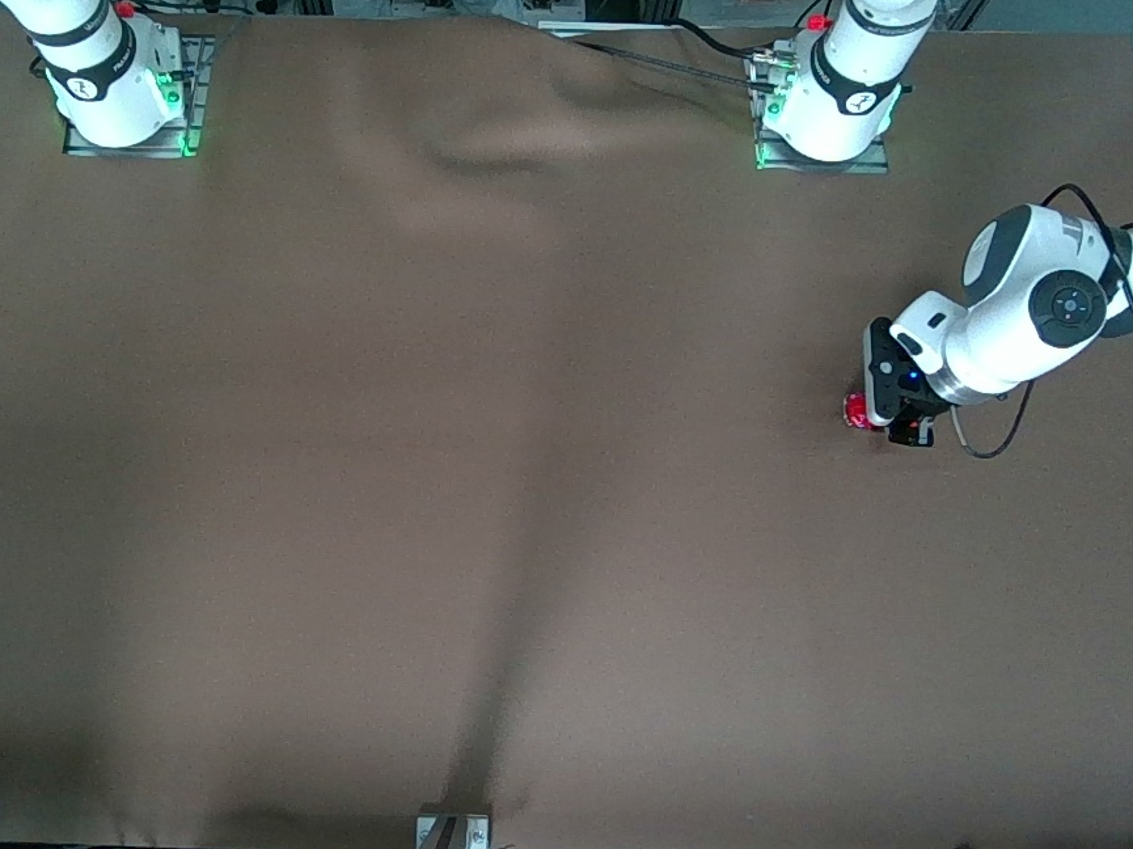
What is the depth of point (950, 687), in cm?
101.1
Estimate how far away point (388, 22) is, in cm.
131.5
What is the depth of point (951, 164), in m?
1.24
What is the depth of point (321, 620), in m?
1.04
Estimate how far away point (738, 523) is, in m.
1.07
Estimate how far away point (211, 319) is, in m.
1.17
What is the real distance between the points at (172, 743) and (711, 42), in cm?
124.1
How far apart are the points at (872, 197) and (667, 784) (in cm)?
86.2
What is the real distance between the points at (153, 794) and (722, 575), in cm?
71.7
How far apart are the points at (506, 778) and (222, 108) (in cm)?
102.4
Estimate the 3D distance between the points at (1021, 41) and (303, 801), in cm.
150.4
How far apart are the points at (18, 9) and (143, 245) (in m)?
0.31
